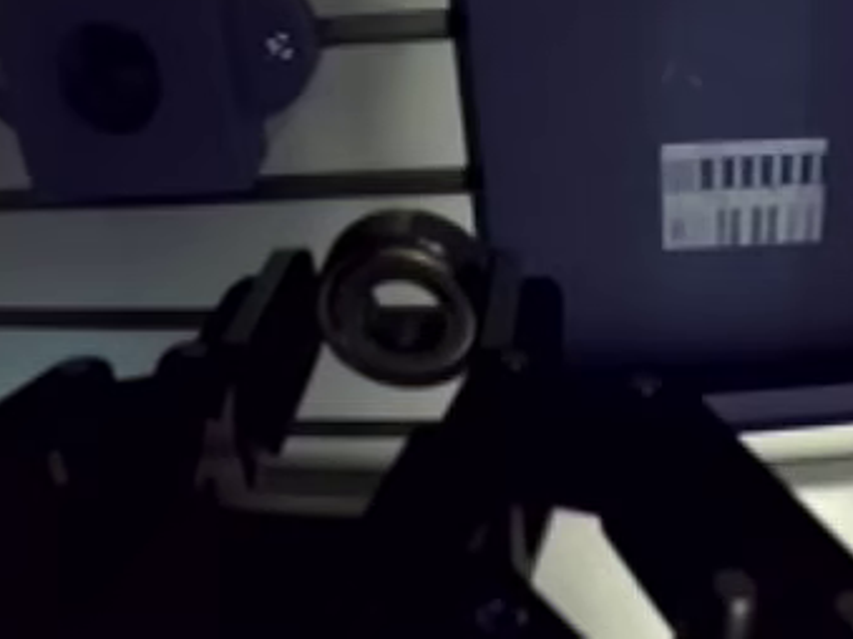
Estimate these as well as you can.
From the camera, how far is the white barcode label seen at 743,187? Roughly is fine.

29cm

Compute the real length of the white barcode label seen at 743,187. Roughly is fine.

5cm

